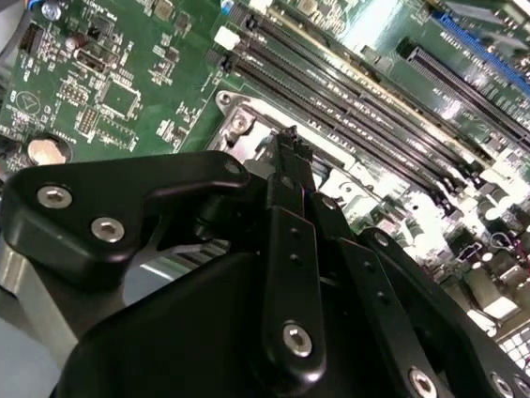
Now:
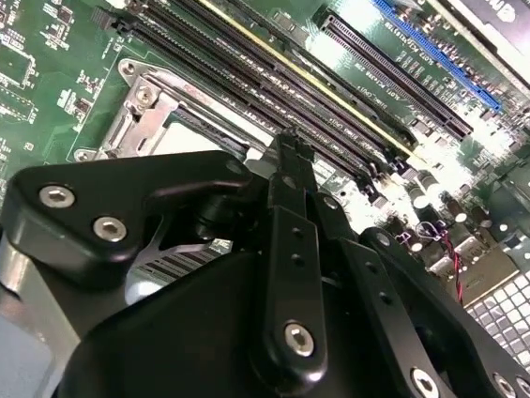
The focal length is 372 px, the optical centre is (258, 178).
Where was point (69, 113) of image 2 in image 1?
[167, 140]
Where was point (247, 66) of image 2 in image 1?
[333, 94]
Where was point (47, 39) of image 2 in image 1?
[153, 76]
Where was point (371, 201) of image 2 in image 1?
[448, 214]
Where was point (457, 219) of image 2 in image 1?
[528, 229]
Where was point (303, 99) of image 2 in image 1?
[383, 121]
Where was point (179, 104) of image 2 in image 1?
[271, 131]
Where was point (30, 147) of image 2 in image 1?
hidden
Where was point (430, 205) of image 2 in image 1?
[500, 216]
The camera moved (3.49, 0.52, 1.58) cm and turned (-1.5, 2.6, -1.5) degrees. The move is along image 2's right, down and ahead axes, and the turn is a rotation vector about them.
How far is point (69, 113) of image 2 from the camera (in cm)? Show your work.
Match in image 1: (167, 140)
Lens distortion: small
With the camera's turn undone = (167, 140) rotated by (1.5, -2.6, 1.5) degrees = (150, 127)
Parallax in x = 150 − 69 = 81 px
Pixels from centre = 150 − 258 = -108 px
Depth = (focal length × move right − pixels from centre × move ahead) ÷ parallax = (372 × 3.49 − (-108) × 1.58) ÷ 81 = (1298.28 − (-170.64)) ÷ 81 = 1468.92 ÷ 81 = 18.1 cm
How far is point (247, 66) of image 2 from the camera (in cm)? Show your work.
Match in image 1: (333, 94)
Lens distortion: small
With the camera's turn undone = (333, 94) rotated by (1.5, -2.6, 1.5) degrees = (318, 86)
Parallax in x = 318 − 247 = 71 px
Pixels from centre = 318 − 258 = 60 px
Depth = (focal length × move right − pixels from centre × move ahead) ÷ parallax = (372 × 3.49 − 60 × 1.58) ÷ 71 = (1298.28 − 94.8) ÷ 71 = 1203.48 ÷ 71 = 17.0 cm
